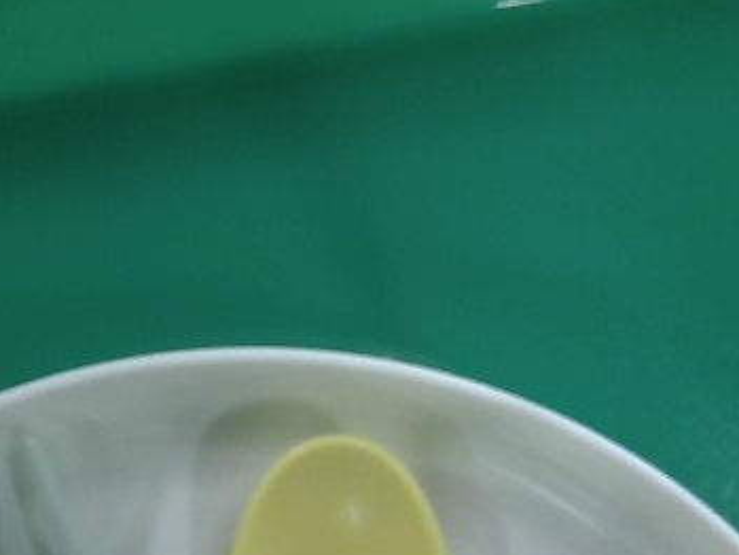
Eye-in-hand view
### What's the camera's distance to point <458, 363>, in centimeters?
~16.6 cm

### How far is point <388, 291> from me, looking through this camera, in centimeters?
~16.6 cm

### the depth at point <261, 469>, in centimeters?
~15.9 cm

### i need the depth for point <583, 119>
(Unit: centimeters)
~16.8 cm

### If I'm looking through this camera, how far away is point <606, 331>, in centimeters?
~16.8 cm

